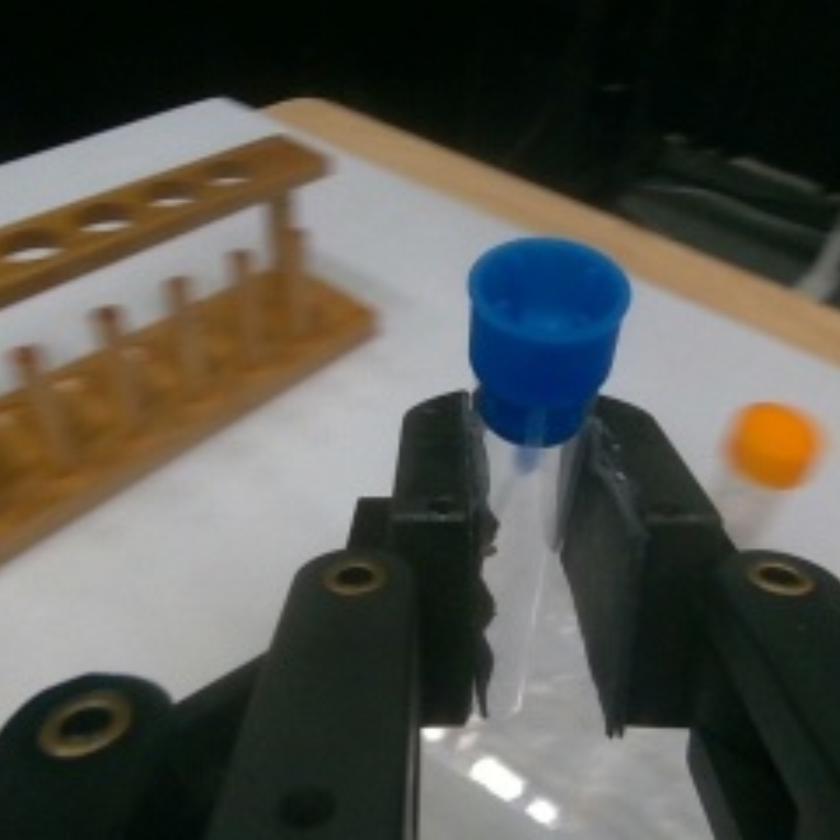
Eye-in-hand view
- A robot ignoring depth compares the image sizes of the orange cap at [775, 442] and the blue-capped tube. Would it underestimate or overestimate the true size of the orange cap at [775, 442] relative to the blue-capped tube?
- Underestimate.
- If something struck the blue-capped tube on its left as seen in the photo, would the blue-capped tube move toward the middle or the edge of the frame?
- The edge.
- Measuring how far the orange cap at [775, 442] is from the blue-capped tube, with the tape's end hooked on the orange cap at [775, 442], which way does the tape run across the photo: left or right?
- Left.
- If the blue-capped tube and the orange cap at [775, 442] were towed in a line straight toward the camera, would the blue-capped tube be in front?
- Yes.
